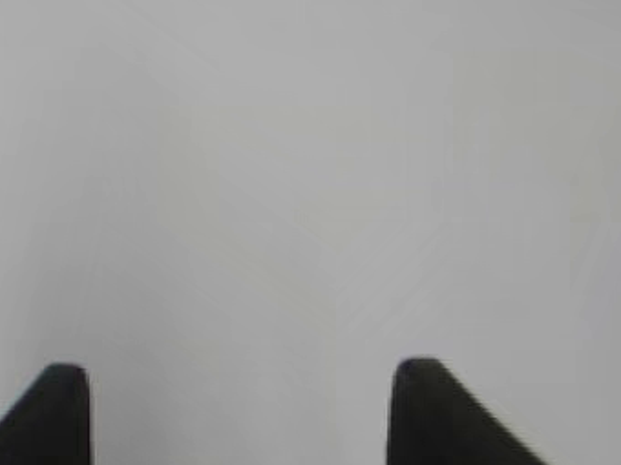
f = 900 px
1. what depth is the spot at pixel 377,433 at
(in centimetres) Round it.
36 centimetres.
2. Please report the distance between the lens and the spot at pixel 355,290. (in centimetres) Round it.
38 centimetres.
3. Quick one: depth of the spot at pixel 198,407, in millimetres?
358 millimetres.
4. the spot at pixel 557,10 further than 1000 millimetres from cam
No.
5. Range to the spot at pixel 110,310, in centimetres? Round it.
38 centimetres.
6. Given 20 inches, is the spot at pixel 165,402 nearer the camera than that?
Yes.
